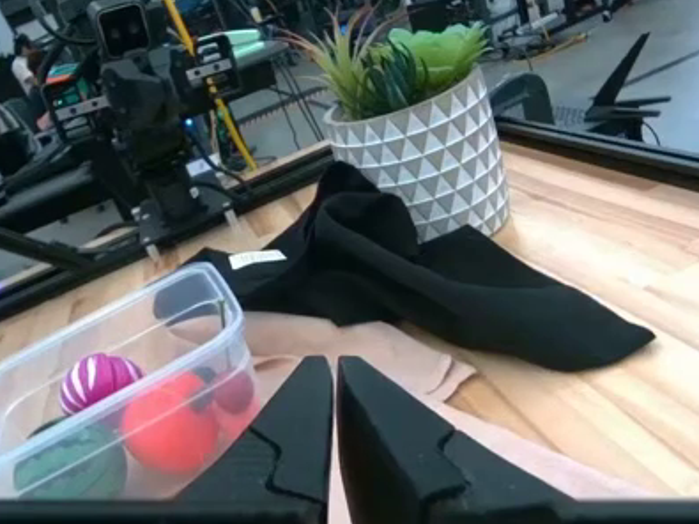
Q: From where this photo was taken, how far away is the small white sewn-in tag? (in centimetres)
A: 44.7 cm
Q: Width of the red fruit at (168, 425) please. (in centimetres)
A: 4.9 cm
Q: Estimate the distance that separates the red fruit at (168, 425) and the small white sewn-in tag at (243, 259). (in centimetres)
A: 16.5 cm
